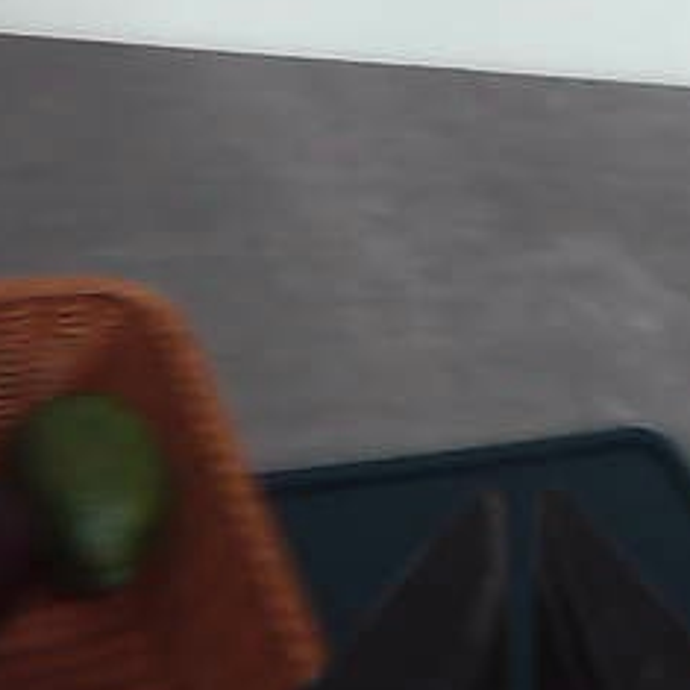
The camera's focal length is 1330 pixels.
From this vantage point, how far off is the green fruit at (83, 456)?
48.5 cm

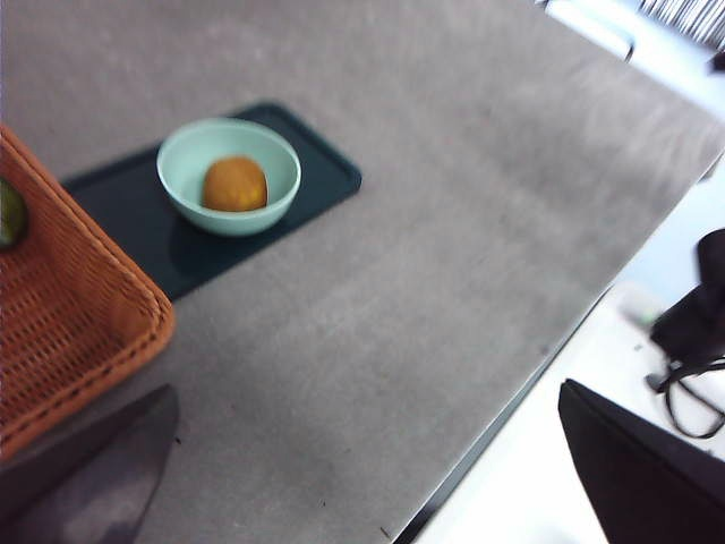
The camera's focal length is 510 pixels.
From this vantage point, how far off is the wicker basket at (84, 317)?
39.2 cm

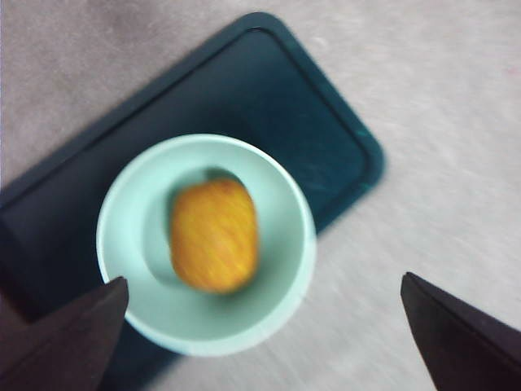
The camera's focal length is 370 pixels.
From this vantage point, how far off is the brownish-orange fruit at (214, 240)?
22.6 cm

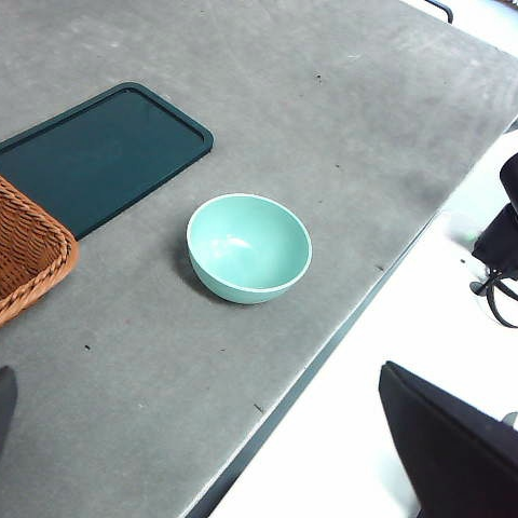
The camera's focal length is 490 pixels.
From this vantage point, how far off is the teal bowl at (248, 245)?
50.9 cm

